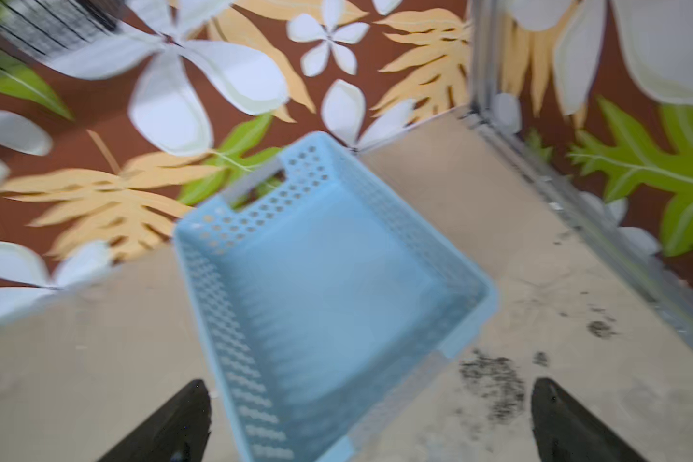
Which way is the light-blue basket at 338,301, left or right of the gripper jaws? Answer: Left.
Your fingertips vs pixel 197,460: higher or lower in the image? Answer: Higher.
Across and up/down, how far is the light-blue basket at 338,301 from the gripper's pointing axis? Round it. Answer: 0.03 m left and 0.15 m down.
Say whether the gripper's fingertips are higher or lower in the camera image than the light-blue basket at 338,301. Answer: Lower.
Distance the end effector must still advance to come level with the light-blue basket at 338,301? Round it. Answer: 0.22 m.
